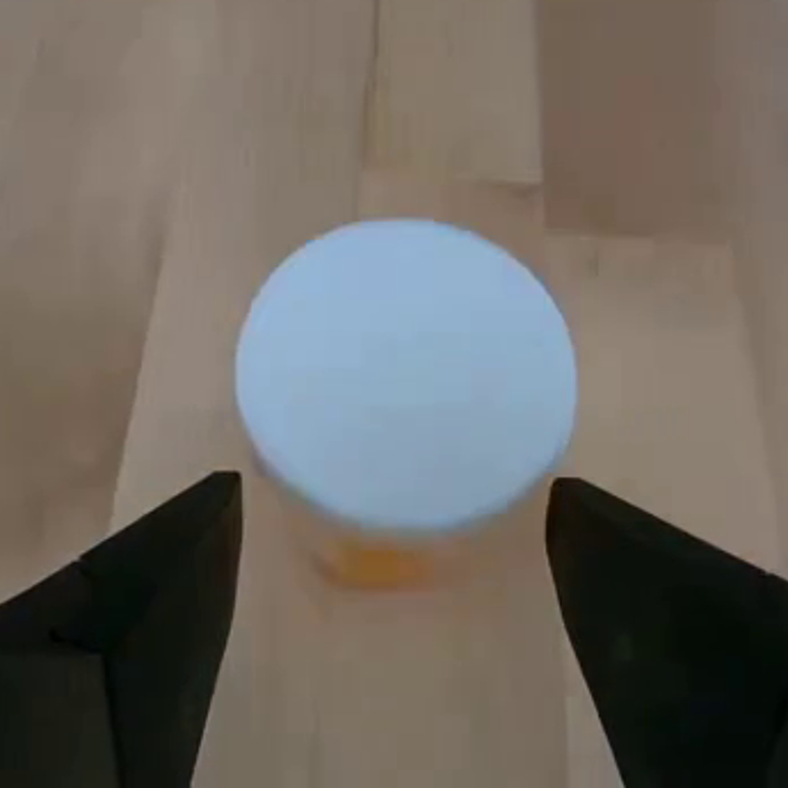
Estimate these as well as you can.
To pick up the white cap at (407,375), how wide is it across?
Just about 4.2 centimetres.

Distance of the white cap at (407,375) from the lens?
The depth is 9.3 centimetres.

